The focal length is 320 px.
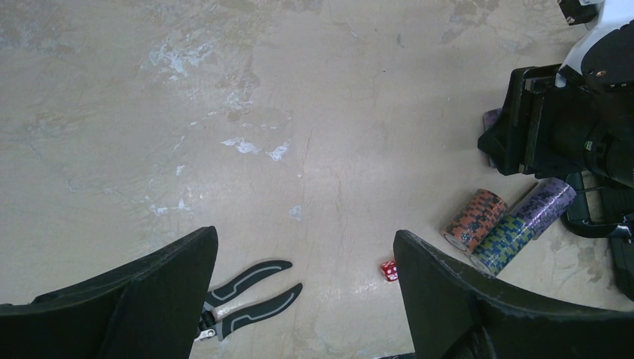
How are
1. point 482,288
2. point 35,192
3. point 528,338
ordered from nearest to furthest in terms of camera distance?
point 528,338, point 482,288, point 35,192

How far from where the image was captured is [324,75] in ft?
1.200

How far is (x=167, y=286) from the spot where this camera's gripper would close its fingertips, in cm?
6.4

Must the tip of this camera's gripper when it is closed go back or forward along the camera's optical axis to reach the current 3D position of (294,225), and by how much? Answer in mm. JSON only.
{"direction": "forward", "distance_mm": 214}

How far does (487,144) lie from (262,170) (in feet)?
0.831

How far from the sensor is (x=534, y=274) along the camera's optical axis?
0.399 m

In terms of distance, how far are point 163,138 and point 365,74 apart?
236 millimetres

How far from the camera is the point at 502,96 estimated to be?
393 millimetres

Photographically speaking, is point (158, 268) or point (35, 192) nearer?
point (158, 268)

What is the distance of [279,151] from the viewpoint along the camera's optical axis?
36.0 cm

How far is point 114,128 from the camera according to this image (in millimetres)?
338

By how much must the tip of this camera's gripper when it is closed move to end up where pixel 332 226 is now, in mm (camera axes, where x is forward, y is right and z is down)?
(219, 20, 27)

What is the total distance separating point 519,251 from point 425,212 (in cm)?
11.3

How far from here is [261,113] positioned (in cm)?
35.7

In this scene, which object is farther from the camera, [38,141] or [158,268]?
[38,141]

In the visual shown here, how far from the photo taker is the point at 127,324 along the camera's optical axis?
78mm

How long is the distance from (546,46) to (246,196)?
1.352 feet

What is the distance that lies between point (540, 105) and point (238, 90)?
0.290m

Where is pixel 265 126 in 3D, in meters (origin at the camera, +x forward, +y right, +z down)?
(0.358, -0.062, -0.061)

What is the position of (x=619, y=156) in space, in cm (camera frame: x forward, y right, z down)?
(21.7, 20.3, -1.6)

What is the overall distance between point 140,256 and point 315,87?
0.866 ft

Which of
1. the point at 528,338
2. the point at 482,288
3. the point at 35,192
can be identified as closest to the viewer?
the point at 528,338

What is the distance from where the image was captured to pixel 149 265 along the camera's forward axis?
3.74 inches

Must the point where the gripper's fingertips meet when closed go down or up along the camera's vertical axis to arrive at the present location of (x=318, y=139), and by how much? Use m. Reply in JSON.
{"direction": "up", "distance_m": 0.071}

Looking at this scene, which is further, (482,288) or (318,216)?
(318,216)

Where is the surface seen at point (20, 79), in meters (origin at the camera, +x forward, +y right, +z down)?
(0.327, -0.308, -0.104)

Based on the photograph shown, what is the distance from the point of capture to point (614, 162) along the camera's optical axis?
0.222 meters
